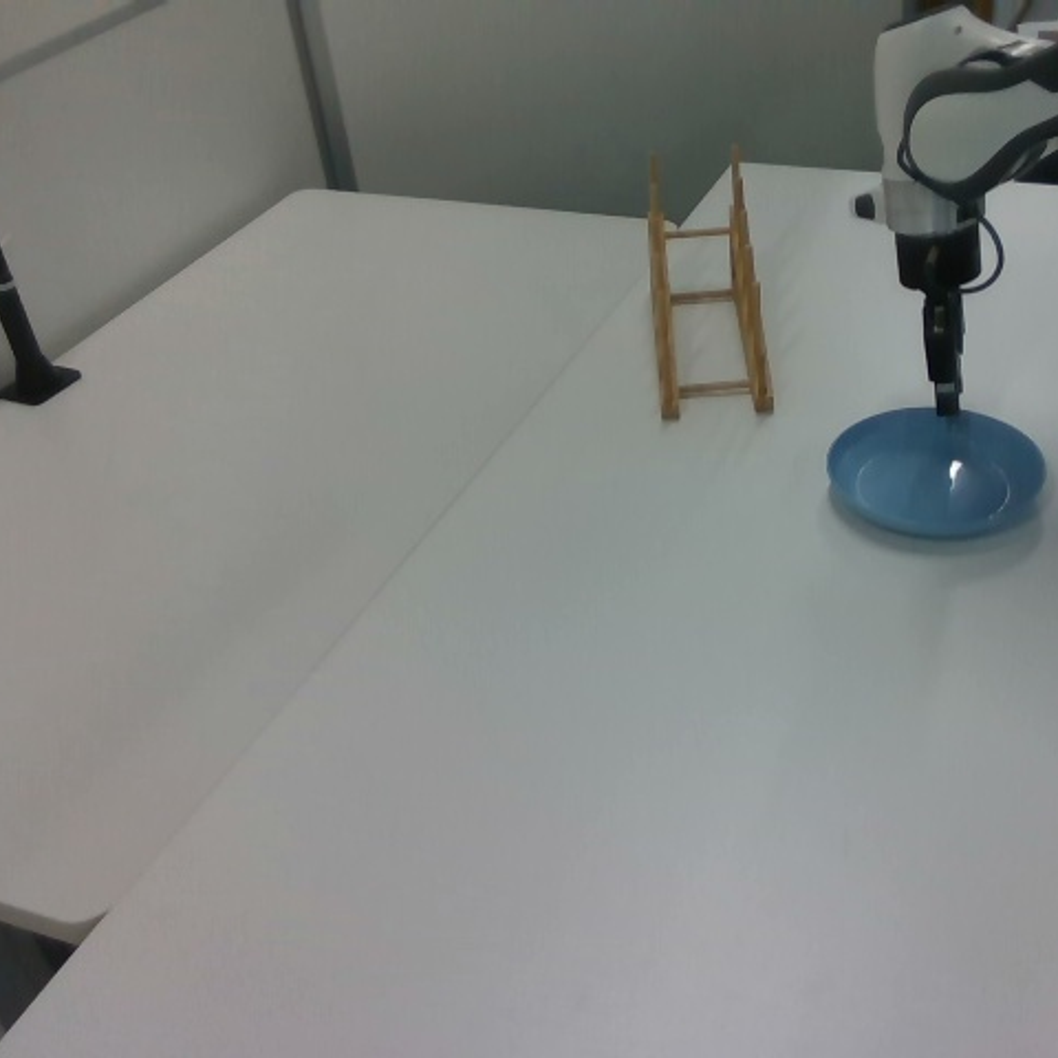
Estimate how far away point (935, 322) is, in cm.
121.7
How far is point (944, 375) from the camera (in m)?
1.239
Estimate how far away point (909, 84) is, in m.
1.135
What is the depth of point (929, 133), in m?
1.044
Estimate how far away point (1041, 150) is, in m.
1.083
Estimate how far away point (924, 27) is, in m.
1.117
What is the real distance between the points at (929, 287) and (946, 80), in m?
0.221
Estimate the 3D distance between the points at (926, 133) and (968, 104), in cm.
3.9
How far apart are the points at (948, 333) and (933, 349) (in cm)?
2.0
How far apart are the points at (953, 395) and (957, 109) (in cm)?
31.1
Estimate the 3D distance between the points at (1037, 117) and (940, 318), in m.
0.249
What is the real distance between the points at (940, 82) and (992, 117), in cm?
5.5
